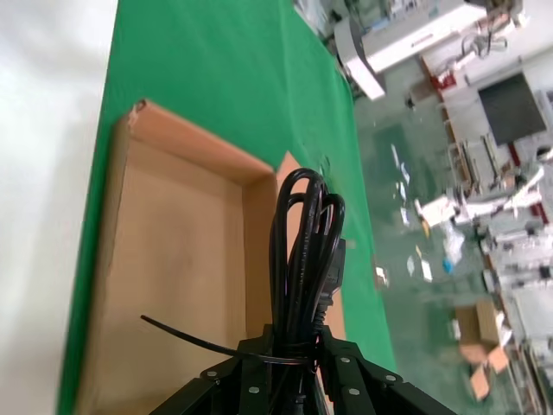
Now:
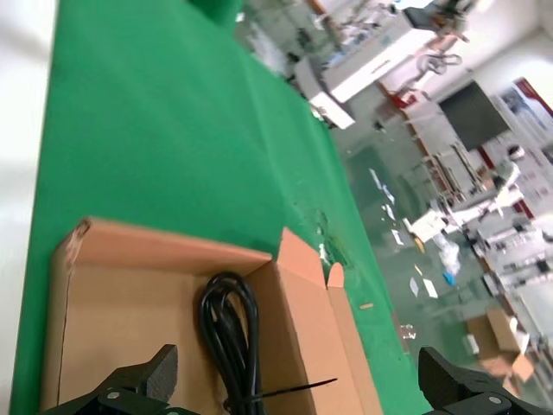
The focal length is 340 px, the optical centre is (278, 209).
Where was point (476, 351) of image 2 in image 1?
[457, 336]
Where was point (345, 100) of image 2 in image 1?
[379, 70]
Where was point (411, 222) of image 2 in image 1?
[422, 205]
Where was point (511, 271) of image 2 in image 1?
[512, 272]
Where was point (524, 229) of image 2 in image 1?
[535, 233]
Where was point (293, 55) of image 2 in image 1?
[336, 14]
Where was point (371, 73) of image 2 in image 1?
[412, 45]
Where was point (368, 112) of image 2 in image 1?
[402, 88]
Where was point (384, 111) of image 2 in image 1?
[419, 91]
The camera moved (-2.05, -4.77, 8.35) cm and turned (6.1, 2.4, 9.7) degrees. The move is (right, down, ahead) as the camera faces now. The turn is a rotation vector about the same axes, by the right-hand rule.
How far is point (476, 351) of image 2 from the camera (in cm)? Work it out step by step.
Match in image 1: (457, 336)
Lens distortion: small
Corrected for the turn = (457, 336) rotated by (-6.1, -2.4, -9.7) degrees = (468, 343)
Shift in x = 468 - 476 = -8 px, too small to triangulate
Estimated depth ≈ 341.5 cm
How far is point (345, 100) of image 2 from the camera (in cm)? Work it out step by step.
Match in image 1: (379, 70)
Lens distortion: small
Corrected for the turn = (379, 70) rotated by (-6.1, -2.4, -9.7) degrees = (340, 99)
Shift in x = 340 - 345 = -5 px, too small to triangulate
Estimated depth ≈ 304.0 cm
